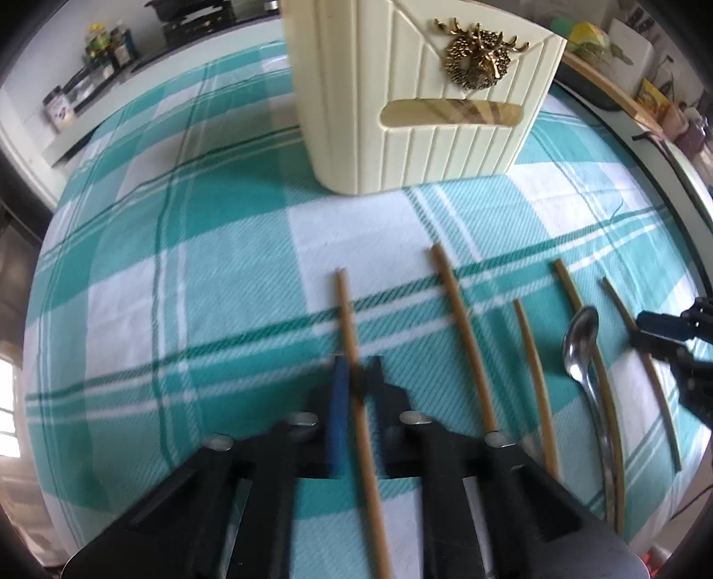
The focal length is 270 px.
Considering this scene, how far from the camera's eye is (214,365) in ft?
0.413

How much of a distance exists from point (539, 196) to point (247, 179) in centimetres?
22.3

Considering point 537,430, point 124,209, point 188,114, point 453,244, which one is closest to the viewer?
point 537,430

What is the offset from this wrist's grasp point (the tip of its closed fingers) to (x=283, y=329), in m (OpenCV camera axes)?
(-0.035, -0.018, 0.003)

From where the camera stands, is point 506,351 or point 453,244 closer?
point 506,351

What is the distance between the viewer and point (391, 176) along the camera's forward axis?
15.7cm

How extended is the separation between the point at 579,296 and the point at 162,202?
31.1 centimetres

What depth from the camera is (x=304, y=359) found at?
128 millimetres

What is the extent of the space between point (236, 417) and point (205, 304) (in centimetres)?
6.5

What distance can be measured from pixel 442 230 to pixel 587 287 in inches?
4.53

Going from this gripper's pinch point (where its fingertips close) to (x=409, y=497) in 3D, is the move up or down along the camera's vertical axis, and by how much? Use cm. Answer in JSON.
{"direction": "down", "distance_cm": 5.9}

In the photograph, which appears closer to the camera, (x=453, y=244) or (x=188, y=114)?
(x=453, y=244)

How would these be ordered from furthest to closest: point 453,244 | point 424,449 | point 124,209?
point 124,209
point 453,244
point 424,449

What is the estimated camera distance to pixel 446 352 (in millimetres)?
128

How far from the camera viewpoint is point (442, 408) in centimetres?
11.7

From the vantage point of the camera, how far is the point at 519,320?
0.130 meters

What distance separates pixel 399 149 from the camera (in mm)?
138

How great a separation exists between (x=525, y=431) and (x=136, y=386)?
218mm

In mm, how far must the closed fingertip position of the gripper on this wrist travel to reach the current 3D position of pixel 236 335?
62

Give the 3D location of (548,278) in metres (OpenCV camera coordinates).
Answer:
(0.124, -0.010, 0.143)

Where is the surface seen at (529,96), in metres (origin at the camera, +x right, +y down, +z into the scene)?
(0.106, -0.120, 0.108)

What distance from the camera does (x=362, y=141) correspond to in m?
0.128

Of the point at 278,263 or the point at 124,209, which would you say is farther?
the point at 124,209

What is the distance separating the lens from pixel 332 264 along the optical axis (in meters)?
0.148

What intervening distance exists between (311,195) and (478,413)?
159mm

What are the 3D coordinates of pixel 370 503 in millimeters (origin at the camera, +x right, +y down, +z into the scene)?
(7, 95, 100)

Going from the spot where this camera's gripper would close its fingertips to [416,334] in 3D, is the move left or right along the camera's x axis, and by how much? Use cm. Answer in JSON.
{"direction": "right", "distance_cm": 3.1}
